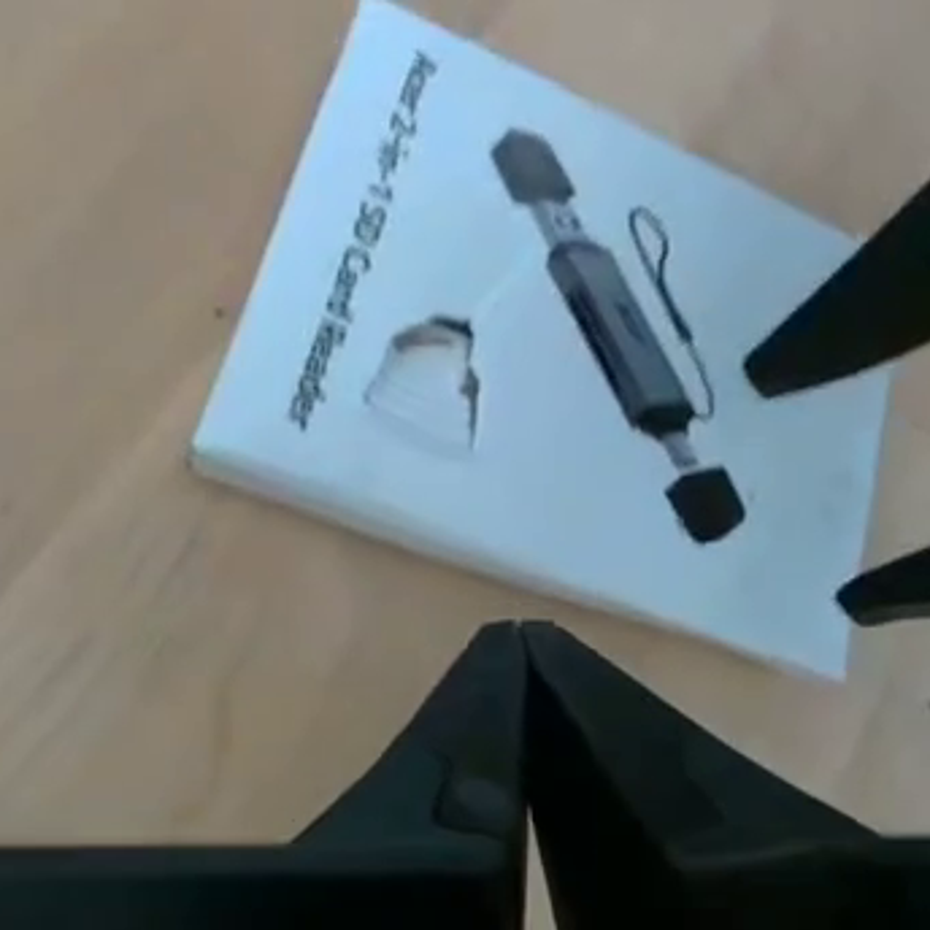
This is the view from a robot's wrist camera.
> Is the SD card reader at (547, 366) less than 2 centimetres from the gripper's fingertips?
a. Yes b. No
b. No
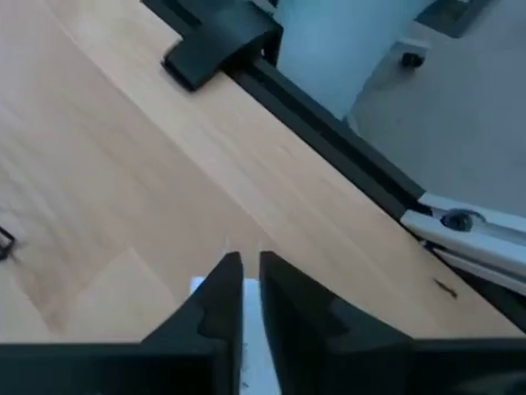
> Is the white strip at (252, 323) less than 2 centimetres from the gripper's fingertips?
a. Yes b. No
b. No
